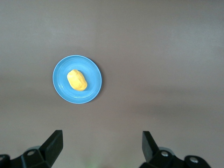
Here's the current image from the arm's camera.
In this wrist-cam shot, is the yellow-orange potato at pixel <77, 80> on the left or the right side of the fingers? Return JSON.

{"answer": "left"}

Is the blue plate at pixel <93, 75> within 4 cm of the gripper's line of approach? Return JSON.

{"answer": false}

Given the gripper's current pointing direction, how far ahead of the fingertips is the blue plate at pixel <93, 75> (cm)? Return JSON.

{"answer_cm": 39.8}

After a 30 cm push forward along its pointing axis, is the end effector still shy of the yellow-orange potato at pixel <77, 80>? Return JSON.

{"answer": true}

